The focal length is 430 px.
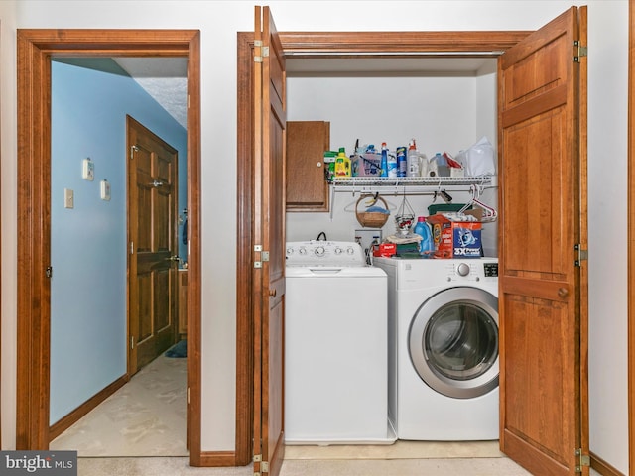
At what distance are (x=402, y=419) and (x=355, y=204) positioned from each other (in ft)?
5.12

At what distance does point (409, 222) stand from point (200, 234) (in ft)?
5.12

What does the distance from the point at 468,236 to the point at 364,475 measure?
54.3 inches

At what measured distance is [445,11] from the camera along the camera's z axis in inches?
84.0

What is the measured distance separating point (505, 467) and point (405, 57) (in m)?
2.10

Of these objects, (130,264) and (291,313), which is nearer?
(291,313)

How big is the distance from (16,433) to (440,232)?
97.3 inches

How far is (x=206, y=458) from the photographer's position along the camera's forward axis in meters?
2.07

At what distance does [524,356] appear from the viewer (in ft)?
6.63

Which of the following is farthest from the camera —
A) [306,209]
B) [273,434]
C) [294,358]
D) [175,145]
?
[175,145]

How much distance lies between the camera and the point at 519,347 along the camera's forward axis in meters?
2.05

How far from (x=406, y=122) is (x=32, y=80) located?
2.38m

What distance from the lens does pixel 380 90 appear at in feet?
10.8

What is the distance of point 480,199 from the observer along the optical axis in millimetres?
3150

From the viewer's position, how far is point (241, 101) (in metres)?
2.09

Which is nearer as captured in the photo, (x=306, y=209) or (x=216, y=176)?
(x=216, y=176)

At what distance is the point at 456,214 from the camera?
264 centimetres

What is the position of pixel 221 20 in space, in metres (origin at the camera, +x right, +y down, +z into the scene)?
(-0.47, -1.06, 2.10)

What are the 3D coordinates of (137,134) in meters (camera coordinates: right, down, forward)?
(-1.51, -0.87, 3.62)

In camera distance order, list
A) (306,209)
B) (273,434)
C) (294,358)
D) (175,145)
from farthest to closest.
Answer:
(175,145)
(306,209)
(294,358)
(273,434)

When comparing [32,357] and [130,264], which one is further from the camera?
[130,264]

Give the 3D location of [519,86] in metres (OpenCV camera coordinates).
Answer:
(0.96, -0.72, 2.05)

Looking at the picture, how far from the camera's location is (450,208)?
302 cm
